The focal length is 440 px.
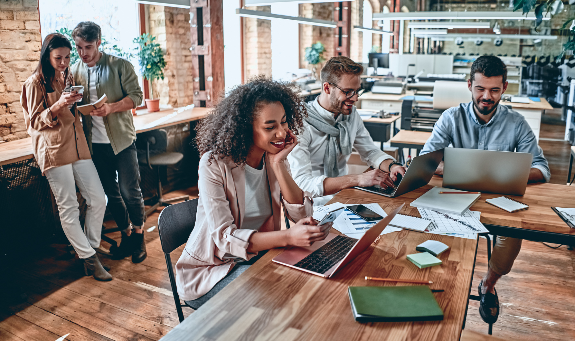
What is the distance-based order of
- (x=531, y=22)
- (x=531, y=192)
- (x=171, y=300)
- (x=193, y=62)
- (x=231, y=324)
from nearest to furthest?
(x=231, y=324) → (x=531, y=192) → (x=171, y=300) → (x=193, y=62) → (x=531, y=22)

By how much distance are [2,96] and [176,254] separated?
69.3 inches

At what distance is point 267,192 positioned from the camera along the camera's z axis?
6.05 ft

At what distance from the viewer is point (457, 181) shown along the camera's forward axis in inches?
86.8

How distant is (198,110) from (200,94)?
290mm

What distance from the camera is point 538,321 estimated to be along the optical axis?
2.48m

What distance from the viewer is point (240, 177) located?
5.66 ft

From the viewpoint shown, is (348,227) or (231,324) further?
(348,227)

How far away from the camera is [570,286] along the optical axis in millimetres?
2875

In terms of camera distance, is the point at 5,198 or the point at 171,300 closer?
the point at 171,300

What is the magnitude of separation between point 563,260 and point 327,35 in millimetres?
7212

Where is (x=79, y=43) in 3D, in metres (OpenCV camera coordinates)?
(-1.38, -0.84, 2.96)

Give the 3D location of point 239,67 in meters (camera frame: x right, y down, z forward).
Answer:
(-0.76, -1.63, 7.05)

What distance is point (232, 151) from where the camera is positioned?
5.52 ft

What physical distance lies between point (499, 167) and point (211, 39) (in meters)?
3.77

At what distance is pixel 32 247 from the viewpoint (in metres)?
3.43

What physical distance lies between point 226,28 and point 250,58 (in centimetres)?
67

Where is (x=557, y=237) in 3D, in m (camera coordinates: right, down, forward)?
(1.05, 0.26, 1.73)

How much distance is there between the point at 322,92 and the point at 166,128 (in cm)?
267

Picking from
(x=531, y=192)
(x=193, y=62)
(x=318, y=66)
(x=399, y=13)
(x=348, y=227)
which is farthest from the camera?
(x=318, y=66)

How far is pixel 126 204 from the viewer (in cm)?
351

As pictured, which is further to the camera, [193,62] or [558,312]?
[193,62]

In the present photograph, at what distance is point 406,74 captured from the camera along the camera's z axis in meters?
9.12
